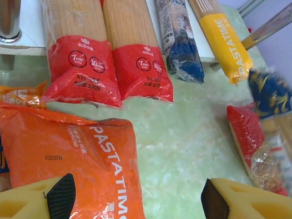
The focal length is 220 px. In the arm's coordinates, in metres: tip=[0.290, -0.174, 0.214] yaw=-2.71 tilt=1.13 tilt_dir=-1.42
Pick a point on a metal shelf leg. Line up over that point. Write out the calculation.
Metal shelf leg: at (7, 6)
Going straight down, the gripper lands at: (49, 211)
Offset right in the image ≈ -0.094 m
Offset up in the image ≈ 0.157 m
Image right, in the arm's axes = (cos(yaw), sin(yaw)) = (cos(-2.71), sin(-2.71)) = (-0.908, -0.418)
Image up, in the arm's axes = (-sin(yaw), cos(yaw)) = (0.418, -0.908)
Move = offset right * image right + offset up * image up = -0.094 * (-0.908, -0.418) + 0.157 * (0.418, -0.908) = (0.151, -0.103) m
Goal = tip + move = (0.290, -0.174) + (0.151, -0.103) = (0.441, -0.277) m
Length of the move = sqrt(0.151^2 + (-0.103)^2) = 0.183 m
Lined up before moving (within 0.02 m)? 0.183 >= 0.02, so no
